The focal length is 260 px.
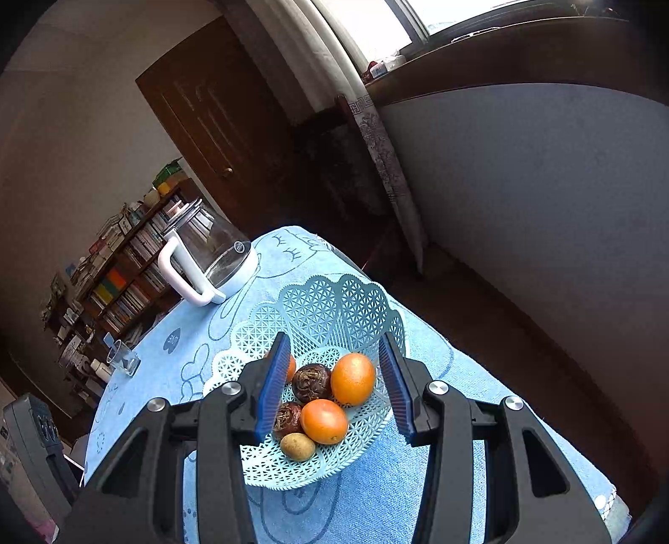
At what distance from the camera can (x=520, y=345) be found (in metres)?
0.716

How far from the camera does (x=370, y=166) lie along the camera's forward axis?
1044 millimetres

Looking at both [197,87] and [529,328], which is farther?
[197,87]

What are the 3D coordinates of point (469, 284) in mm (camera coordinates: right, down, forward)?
(593, 52, 1030)

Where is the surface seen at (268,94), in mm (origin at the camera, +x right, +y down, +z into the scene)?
(-456, -1237, 1462)

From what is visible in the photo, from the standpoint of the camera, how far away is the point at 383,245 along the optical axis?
1190 mm

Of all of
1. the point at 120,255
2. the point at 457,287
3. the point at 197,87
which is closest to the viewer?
the point at 457,287

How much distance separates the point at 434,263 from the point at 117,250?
2161 mm

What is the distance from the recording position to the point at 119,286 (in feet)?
5.396

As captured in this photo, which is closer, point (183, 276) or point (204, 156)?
point (183, 276)

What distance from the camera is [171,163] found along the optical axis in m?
1.393

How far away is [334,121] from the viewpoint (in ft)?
3.067

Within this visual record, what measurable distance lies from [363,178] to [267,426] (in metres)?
1.139

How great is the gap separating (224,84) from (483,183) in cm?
175.4

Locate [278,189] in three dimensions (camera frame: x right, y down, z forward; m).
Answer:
(-0.410, -0.613, 1.819)

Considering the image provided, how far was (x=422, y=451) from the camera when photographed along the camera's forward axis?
0.142 m

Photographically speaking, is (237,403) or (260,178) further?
(260,178)

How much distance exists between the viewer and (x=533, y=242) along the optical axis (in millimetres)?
528

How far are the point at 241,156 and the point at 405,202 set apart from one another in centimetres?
125.0

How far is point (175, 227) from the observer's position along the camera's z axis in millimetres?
398

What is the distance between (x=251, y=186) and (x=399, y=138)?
1.229 meters

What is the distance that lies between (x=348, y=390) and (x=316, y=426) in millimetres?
38

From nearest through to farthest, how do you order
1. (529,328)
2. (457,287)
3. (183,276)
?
(183,276) < (529,328) < (457,287)
